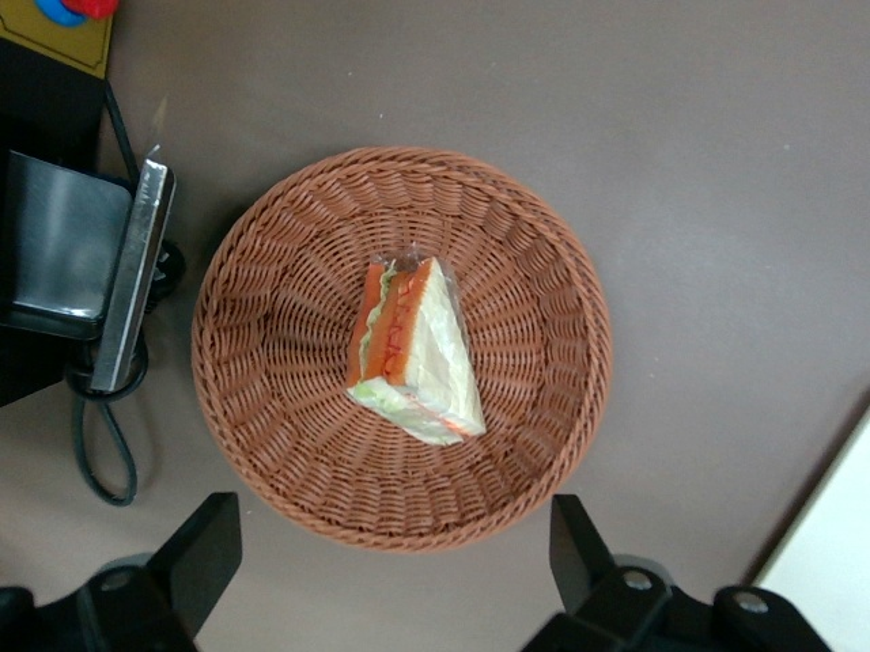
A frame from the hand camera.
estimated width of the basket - 28.8 centimeters
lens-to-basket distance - 37.3 centimeters
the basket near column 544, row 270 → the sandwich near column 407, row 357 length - 13.6 centimeters
